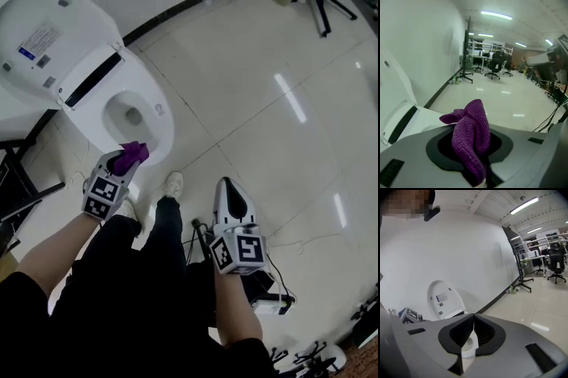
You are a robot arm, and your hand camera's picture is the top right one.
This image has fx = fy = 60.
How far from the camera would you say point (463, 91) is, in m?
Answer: Approximately 1.533 m.
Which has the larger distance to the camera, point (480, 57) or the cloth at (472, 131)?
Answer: I think point (480, 57).
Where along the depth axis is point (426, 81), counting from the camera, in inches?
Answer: About 31.9 in from the camera.
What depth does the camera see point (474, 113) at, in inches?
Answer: Point (474, 113) sits about 3.2 in away.
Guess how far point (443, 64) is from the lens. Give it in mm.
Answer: Maybe 1270 mm.
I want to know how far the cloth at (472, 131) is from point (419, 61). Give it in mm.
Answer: Close to 1015 mm.
